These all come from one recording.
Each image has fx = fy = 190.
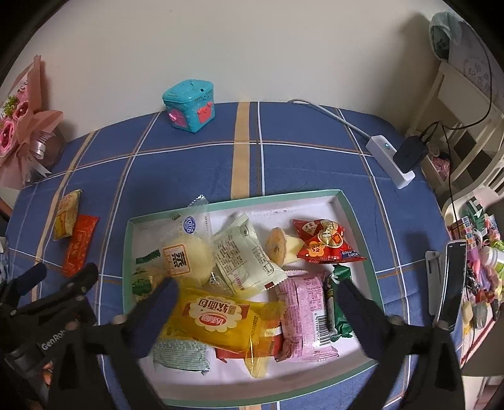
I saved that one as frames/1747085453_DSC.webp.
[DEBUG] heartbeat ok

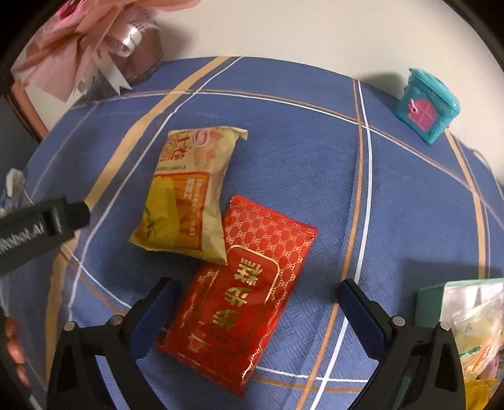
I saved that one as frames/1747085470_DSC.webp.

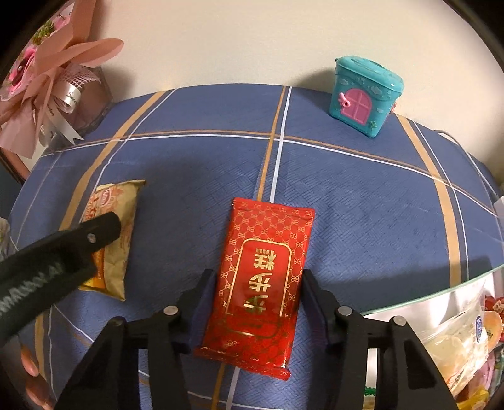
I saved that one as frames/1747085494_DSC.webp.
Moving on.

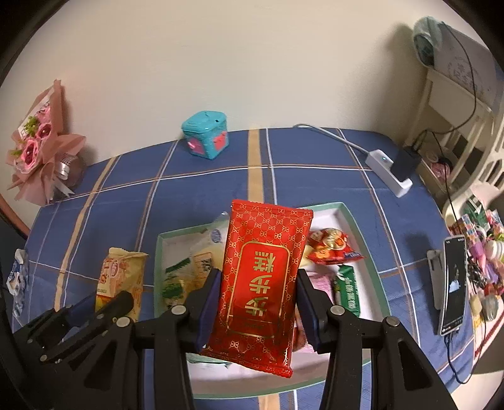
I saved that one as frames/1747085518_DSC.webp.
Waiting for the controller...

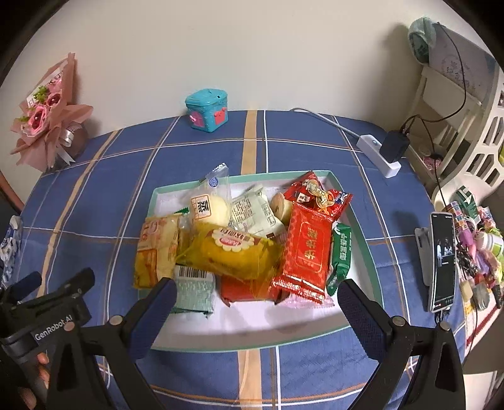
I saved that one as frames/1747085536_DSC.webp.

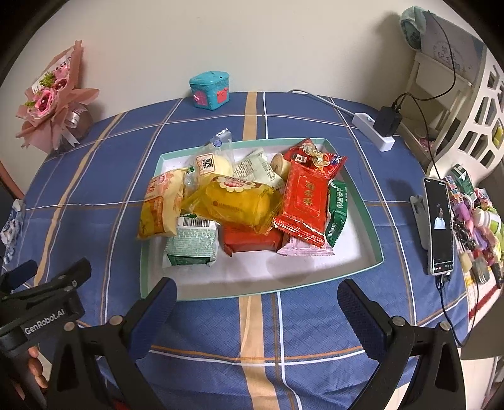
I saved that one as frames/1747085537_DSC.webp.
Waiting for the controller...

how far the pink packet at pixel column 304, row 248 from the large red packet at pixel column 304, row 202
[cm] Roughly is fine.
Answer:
5
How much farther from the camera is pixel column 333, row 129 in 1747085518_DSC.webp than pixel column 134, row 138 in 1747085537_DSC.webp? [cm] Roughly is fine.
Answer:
9
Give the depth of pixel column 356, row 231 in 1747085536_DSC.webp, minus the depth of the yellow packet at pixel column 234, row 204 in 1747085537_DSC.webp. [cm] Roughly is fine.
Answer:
5
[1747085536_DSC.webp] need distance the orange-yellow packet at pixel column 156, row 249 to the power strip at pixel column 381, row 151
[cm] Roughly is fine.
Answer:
44
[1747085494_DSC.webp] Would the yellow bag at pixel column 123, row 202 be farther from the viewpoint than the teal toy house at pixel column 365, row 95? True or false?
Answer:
false
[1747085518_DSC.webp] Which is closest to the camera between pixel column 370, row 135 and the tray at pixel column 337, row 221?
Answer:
tray at pixel column 337, row 221
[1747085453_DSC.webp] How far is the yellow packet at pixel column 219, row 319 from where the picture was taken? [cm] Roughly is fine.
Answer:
13
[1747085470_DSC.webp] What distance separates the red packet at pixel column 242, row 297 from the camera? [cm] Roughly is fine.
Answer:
10
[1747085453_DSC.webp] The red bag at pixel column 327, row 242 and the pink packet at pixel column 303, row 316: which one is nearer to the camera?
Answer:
pink packet
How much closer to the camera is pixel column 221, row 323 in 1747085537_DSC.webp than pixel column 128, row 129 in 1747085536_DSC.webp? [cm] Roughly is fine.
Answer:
25
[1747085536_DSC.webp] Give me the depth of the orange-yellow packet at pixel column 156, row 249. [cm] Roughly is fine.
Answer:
18
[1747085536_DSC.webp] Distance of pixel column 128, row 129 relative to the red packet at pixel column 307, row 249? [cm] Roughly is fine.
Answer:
59
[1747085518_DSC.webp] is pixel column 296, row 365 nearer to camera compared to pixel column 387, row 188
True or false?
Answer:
true
